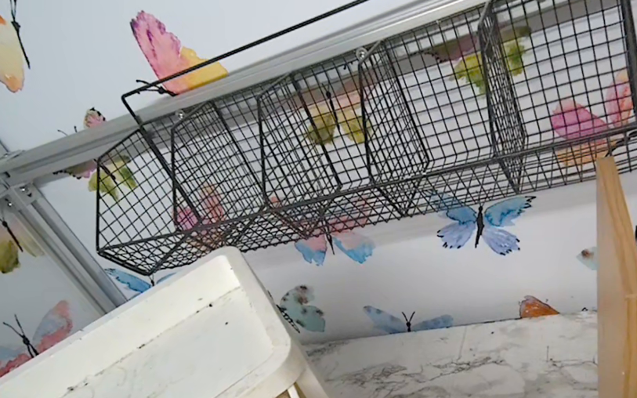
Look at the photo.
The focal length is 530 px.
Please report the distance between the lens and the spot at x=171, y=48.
27.5 in

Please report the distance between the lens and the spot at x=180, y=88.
27.9 in

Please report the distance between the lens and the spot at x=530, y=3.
18.9 in

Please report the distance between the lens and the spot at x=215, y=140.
27.7 in

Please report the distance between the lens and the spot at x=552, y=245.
25.0 in

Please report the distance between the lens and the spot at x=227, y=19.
25.7 in

